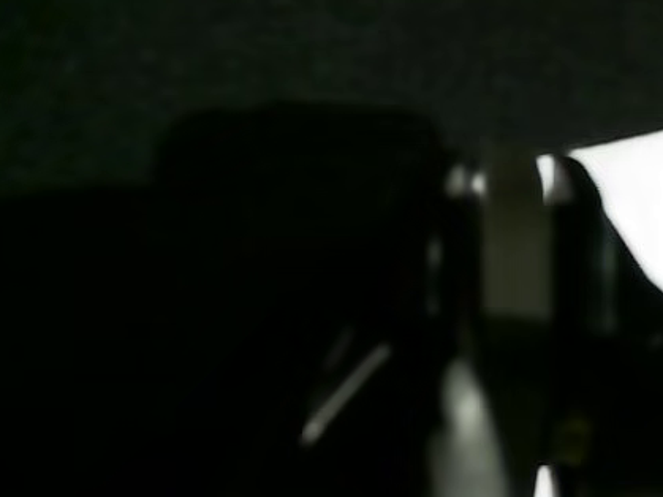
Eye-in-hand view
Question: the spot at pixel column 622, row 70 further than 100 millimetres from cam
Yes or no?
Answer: yes

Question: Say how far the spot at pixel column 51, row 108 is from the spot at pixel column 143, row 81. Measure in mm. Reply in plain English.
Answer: The real-world distance between the spot at pixel column 51, row 108 and the spot at pixel column 143, row 81 is approximately 11 millimetres.

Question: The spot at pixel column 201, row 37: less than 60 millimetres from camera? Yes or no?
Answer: no

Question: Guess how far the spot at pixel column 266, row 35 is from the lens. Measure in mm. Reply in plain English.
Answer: From the viewpoint of this photo, the spot at pixel column 266, row 35 is 113 millimetres away.

